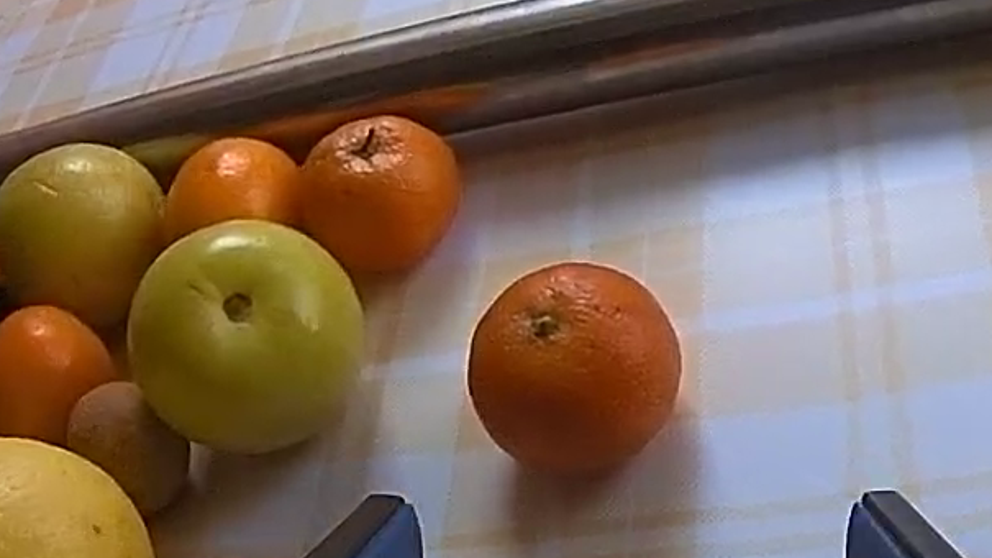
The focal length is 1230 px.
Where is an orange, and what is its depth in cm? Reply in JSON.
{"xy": [573, 360], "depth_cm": 20.6}
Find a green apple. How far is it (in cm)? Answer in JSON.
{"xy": [245, 345], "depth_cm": 22.3}
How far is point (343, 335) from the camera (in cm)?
23.4
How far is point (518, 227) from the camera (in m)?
0.273
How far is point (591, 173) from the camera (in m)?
0.277
